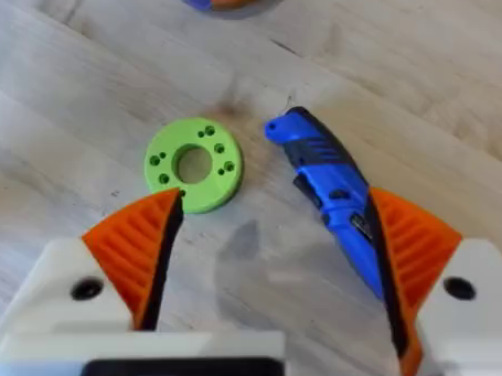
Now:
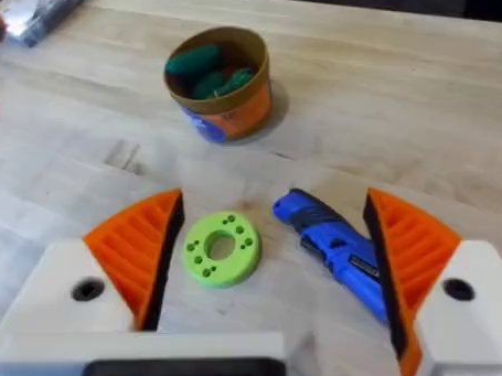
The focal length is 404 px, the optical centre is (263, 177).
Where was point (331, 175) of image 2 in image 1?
[344, 89]
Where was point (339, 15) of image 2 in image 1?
out of view
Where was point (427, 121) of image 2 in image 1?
[482, 36]
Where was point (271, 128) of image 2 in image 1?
[276, 3]
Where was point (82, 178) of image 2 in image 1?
[4, 27]
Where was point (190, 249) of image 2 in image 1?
[153, 162]
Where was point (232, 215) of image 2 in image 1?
[211, 126]
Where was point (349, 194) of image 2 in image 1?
[362, 121]
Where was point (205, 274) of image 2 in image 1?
hidden
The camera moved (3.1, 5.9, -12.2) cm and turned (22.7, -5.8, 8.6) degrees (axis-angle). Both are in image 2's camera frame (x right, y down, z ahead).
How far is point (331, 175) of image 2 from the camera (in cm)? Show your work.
In image 1: (344, 89)
Lens distortion: small
With the camera's turn undone = (344, 89) rotated by (-22.7, 5.8, -8.6) degrees = (384, 236)
Shift in y = 236 − 175 = 61 px
Pixels from centre = 236 − 177 = 59 px
Depth = (focal length × move down − pixels from centre × move ahead) / shift = (404 × 5.9 − 59 × (-12.2)) / 61 = (2383.6 − (-719.8)) / 61 = 3103.4 / 61 = 50.9 cm
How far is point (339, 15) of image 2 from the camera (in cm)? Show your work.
In image 1: out of view, so can't triangulate
Estimated depth ≈ 65.8 cm
